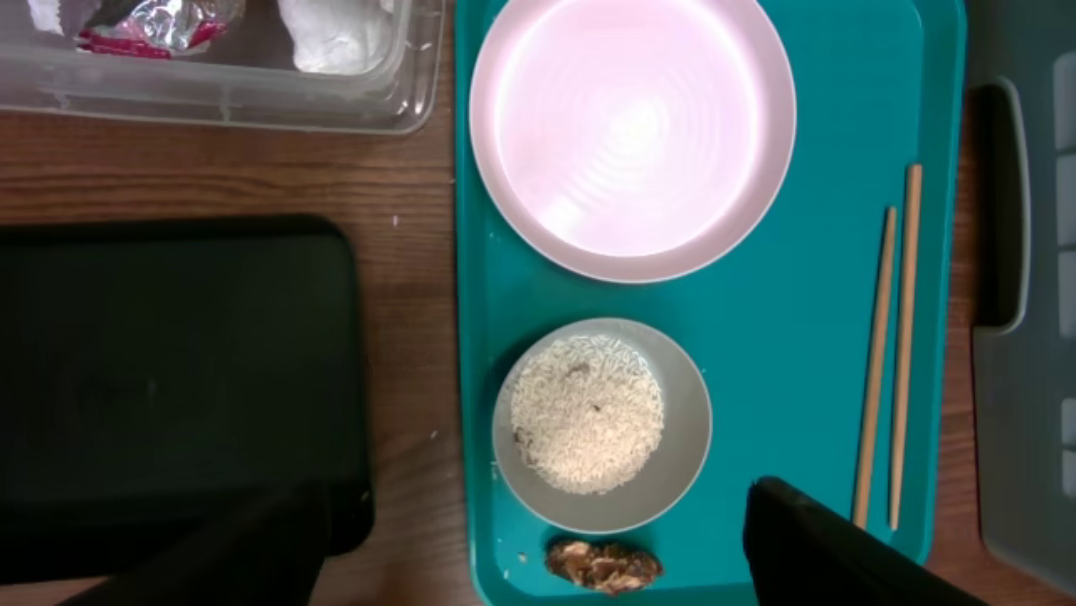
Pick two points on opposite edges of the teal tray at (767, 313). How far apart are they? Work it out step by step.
Physical size: about 30.4 cm
Edge pixels: (459, 303), (945, 303)
Size in pixels = 945 - 459 = 486 px
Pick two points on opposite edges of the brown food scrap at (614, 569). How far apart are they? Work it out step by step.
Physical size: about 6.7 cm
Edge pixels: (549, 552), (655, 581)
Size in pixels = sqrt((655 - 549)^2 + (581 - 552)^2) = 110 px
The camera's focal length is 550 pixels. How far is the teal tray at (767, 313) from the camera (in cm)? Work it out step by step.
Depth = focal length * physical size / size in pixels = 550 * 30.4 / 486 = 34.4 cm
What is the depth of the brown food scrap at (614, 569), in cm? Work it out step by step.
Depth = focal length * physical size / size in pixels = 550 * 6.7 / 110 = 33.5 cm
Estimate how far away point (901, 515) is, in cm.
36.2
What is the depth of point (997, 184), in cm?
33.7
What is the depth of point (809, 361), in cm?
35.0
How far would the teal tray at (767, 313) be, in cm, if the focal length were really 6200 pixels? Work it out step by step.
Depth = focal length * physical size / size in pixels = 6200 * 30.4 / 486 = 387.8 cm
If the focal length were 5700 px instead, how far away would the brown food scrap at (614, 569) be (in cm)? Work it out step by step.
Depth = focal length * physical size / size in pixels = 5700 * 6.7 / 110 = 347.2 cm
